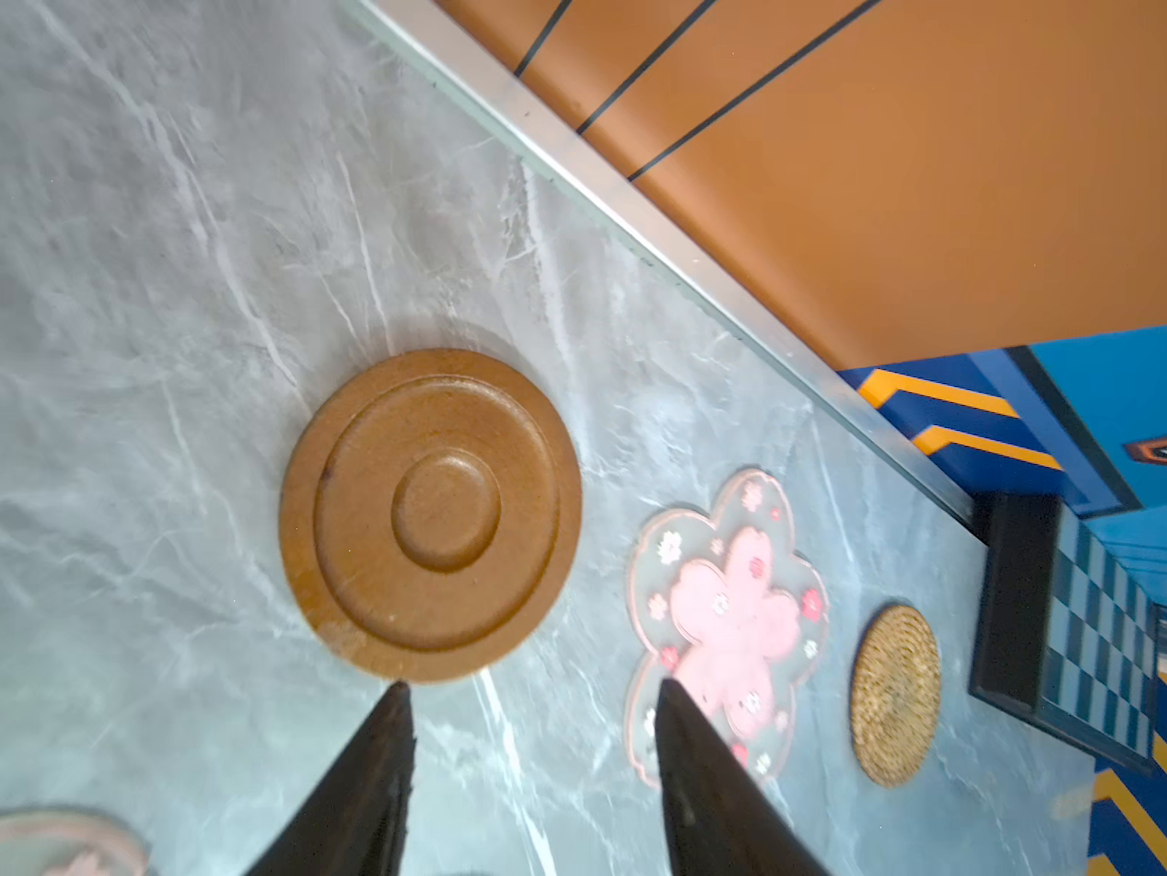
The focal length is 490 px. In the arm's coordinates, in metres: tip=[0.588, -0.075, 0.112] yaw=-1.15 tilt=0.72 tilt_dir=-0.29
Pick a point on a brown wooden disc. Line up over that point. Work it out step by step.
Brown wooden disc: pixel (430, 512)
Where the gripper would land: (406, 603)
Gap right in the picture ≈ 0.008 m
Gap up in the picture ≈ 0.028 m
Picture right, in the arm's axes = (cos(yaw), sin(yaw)) = (cos(-1.15), sin(-1.15)) = (0.408, -0.913)
Picture up, in the arm's axes = (-sin(yaw), cos(yaw)) = (0.913, 0.408)
Move = gap right × picture right + gap up × picture up = 0.008 × (0.408, -0.913) + 0.028 × (0.913, 0.408) = (0.029, 0.004) m
Target = tip + move = (0.588, -0.075) + (0.029, 0.004) = (0.617, -0.071) m
Length of the move = √(0.029² + 0.004²) = 0.029 m
Lined up to begin with (within 0.02 m)? 0.029 ≥ 0.02, so no
